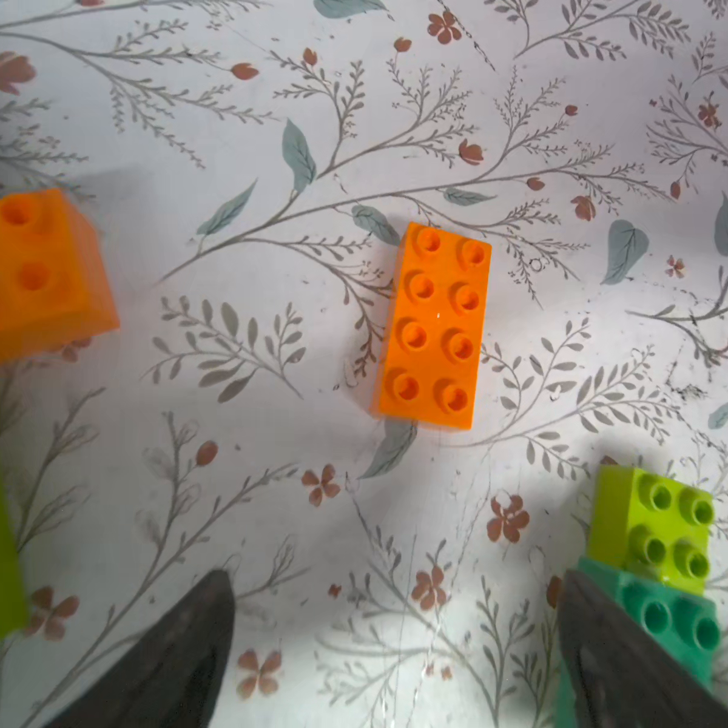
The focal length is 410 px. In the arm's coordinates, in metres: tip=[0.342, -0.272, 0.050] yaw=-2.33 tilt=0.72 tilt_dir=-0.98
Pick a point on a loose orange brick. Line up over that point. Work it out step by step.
Loose orange brick: pixel (434, 325)
Spot straight below the gripper: (379, 553)
Gap right in the picture ≈ 0.016 m
Gap up in the picture ≈ 0.070 m
Picture right, in the arm's axes = (cos(yaw), sin(yaw)) = (cos(-2.33), sin(-2.33)) = (-0.688, -0.725)
Picture up, in the arm's axes = (-sin(yaw), cos(yaw)) = (0.725, -0.688)
Move = gap right * picture right + gap up * picture up = 0.016 * (-0.688, -0.725) + 0.070 * (0.725, -0.688) = (0.040, -0.060) m
Goal = tip + move = (0.342, -0.272) + (0.040, -0.060) = (0.382, -0.332) m
Length of the move = sqrt(0.040^2 + (-0.060)^2) = 0.072 m
Lined up to begin with (within 0.02 m)? 0.072 >= 0.02, so no
